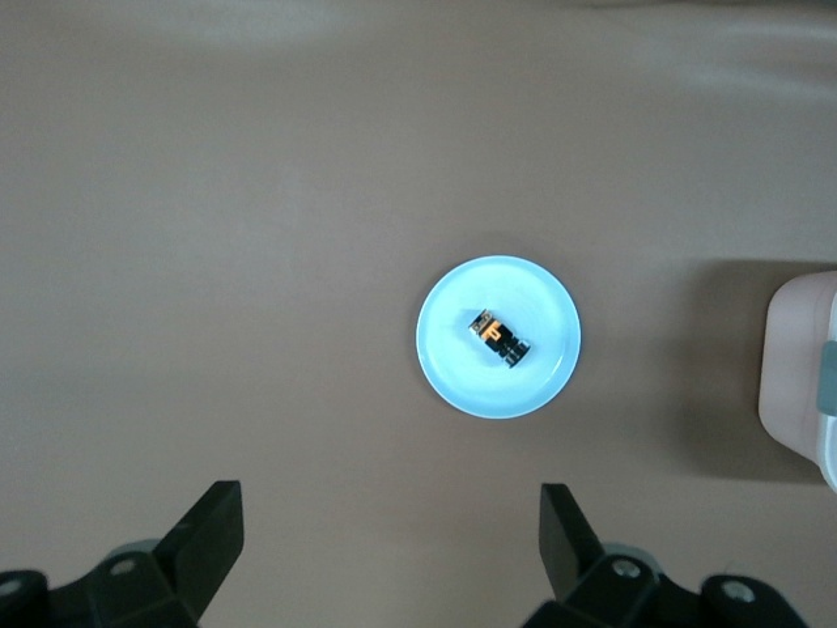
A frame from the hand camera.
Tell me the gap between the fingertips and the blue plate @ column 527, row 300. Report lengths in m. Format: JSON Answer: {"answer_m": 0.447}
